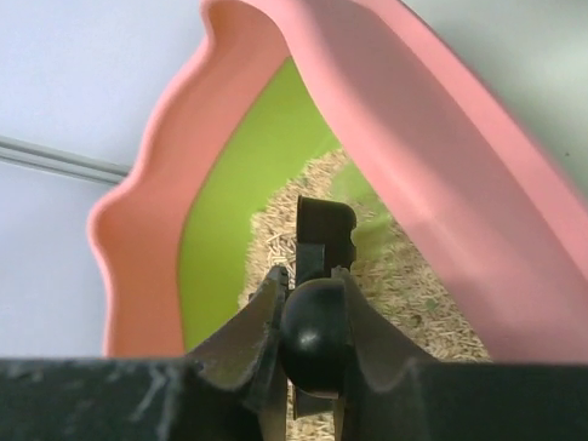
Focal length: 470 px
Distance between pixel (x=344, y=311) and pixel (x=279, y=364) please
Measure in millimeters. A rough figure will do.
19mm
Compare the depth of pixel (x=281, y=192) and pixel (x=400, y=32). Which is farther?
pixel (x=281, y=192)
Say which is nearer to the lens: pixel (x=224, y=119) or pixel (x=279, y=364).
pixel (x=279, y=364)
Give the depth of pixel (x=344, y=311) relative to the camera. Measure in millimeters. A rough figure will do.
106mm
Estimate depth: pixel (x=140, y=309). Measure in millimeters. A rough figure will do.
336mm
